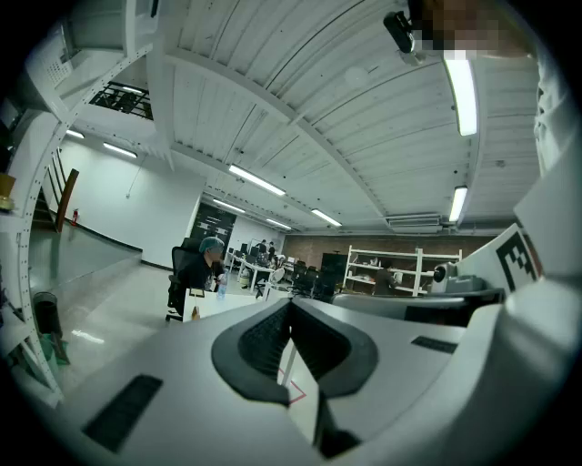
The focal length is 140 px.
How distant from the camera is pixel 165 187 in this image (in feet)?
9.48

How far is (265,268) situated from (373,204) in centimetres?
320.8

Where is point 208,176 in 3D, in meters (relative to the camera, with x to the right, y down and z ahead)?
(-2.325, -1.616, 3.472)

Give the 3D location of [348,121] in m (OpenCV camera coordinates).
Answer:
(0.721, -1.347, 1.327)

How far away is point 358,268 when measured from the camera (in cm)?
406.7

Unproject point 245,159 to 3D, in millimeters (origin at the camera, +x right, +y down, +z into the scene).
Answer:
(-901, -1474, 2537)

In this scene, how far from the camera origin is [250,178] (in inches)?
95.85

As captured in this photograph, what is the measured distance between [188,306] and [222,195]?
4.57m

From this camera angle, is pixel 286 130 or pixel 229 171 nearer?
pixel 286 130

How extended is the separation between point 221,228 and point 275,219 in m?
2.10

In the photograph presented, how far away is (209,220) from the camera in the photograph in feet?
15.38

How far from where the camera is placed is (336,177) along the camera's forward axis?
2.51 m

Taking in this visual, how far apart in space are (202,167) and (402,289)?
6032 mm

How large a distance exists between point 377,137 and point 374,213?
2515 mm

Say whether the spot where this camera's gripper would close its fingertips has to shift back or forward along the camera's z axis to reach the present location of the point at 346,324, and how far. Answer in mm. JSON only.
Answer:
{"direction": "back", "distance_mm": 41}

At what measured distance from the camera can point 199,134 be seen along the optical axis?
6.260 feet

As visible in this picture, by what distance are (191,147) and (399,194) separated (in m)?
4.49

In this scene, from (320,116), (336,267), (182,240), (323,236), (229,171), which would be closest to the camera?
(320,116)

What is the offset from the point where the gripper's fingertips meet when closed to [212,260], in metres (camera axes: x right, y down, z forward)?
(-0.850, 0.261, 1.263)

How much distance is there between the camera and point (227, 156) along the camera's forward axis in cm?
247.7

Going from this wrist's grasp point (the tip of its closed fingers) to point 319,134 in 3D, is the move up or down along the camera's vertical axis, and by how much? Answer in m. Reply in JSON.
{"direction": "up", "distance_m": 1.373}

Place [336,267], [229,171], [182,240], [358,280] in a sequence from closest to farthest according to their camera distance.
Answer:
[229,171], [182,240], [358,280], [336,267]

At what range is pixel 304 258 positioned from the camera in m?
5.68

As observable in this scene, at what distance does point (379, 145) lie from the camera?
58.98 inches

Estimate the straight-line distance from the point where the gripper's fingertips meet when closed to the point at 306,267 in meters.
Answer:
4.97

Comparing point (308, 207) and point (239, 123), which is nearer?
point (239, 123)

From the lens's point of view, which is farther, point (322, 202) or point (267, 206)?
point (267, 206)
